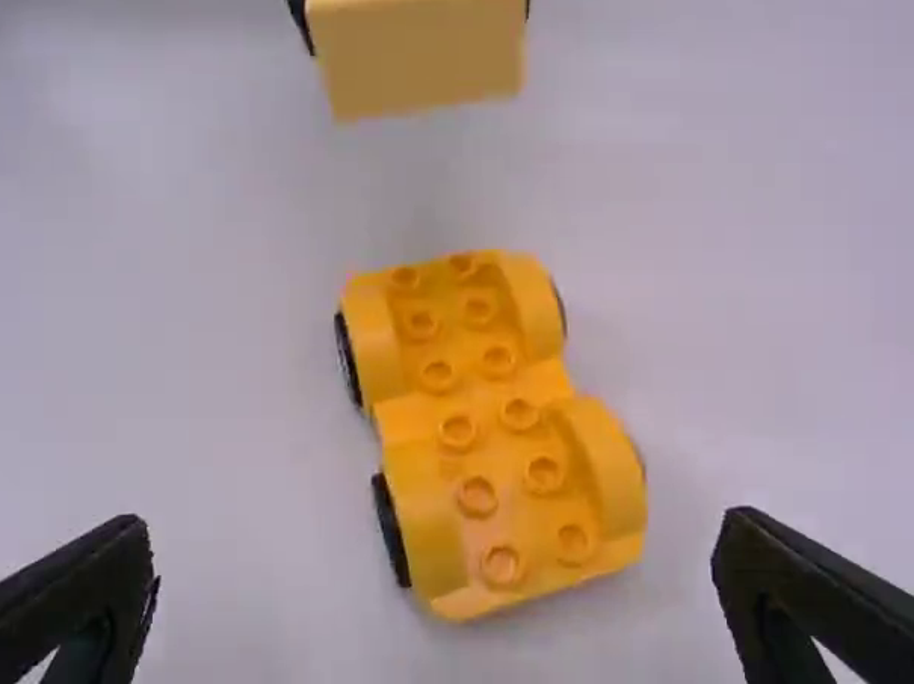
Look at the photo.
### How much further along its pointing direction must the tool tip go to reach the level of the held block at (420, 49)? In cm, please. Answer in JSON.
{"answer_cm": 2.8}

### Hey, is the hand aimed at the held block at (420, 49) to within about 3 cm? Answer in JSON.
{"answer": false}

